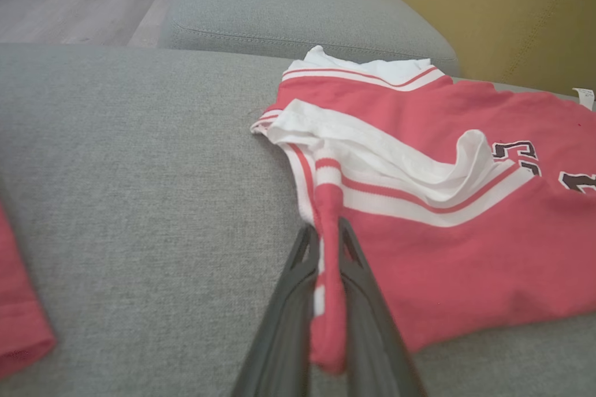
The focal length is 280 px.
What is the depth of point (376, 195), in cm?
13.2
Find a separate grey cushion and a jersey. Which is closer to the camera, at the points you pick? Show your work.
Separate grey cushion: at (262, 18), depth: about 43.6 cm
Jersey: at (513, 195), depth: about 16.1 cm
Comparison: 16.1 < 43.6
Closer: jersey
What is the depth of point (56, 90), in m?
0.190
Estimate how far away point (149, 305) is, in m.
0.109
